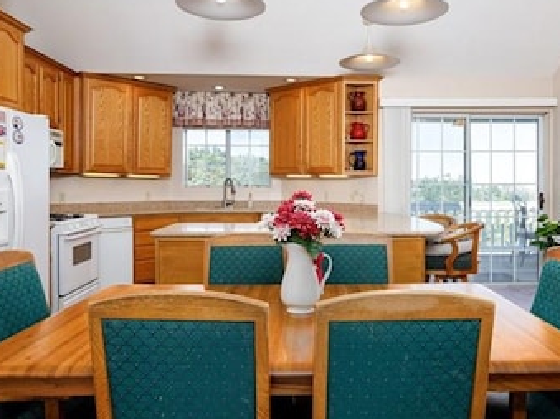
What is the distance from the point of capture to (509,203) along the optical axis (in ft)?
17.2

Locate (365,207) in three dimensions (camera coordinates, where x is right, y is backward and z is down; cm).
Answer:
(97, -528, -3)

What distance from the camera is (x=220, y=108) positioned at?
5.92m

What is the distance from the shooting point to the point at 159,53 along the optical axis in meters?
4.87

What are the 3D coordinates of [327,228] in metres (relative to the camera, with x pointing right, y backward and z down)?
(0.17, -1.67, 0.06)

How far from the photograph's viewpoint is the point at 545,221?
14.0 ft

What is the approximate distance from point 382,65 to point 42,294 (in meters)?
3.00

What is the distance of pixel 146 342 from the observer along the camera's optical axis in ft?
3.75

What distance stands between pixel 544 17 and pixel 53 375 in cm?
487

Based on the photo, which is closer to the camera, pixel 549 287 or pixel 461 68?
pixel 549 287

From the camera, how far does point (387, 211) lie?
206 inches

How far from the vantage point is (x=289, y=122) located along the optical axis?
5468mm

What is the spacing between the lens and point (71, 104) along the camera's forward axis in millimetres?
5081

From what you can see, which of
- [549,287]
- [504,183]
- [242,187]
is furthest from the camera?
[242,187]

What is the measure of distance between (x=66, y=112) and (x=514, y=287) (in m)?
5.05

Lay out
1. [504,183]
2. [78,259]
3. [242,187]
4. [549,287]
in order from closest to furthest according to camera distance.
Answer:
1. [549,287]
2. [78,259]
3. [504,183]
4. [242,187]

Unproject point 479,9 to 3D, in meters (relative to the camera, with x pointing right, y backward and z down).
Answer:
(1.86, -4.27, -1.86)

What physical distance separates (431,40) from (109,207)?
3947 mm

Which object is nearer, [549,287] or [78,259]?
[549,287]

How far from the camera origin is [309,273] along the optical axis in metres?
1.74

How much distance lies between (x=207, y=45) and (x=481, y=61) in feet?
9.28

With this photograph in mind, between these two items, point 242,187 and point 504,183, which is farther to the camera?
point 242,187

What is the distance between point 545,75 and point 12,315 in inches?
208
